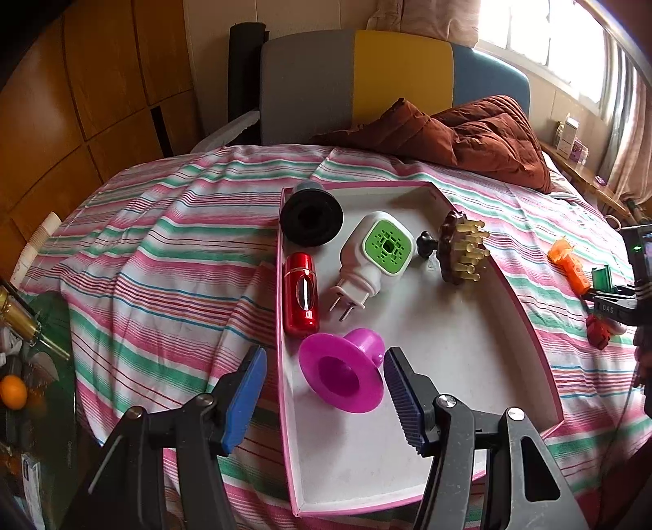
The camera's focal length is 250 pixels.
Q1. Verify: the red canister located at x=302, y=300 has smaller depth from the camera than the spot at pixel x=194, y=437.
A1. no

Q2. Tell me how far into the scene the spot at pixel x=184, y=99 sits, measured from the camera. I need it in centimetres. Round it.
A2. 87 cm

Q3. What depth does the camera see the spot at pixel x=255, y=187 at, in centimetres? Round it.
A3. 34 cm

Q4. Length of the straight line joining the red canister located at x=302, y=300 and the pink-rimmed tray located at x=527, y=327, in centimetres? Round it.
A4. 18 cm

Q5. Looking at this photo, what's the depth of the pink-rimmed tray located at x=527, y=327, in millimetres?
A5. 147 mm

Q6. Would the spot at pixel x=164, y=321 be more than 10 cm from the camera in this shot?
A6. yes

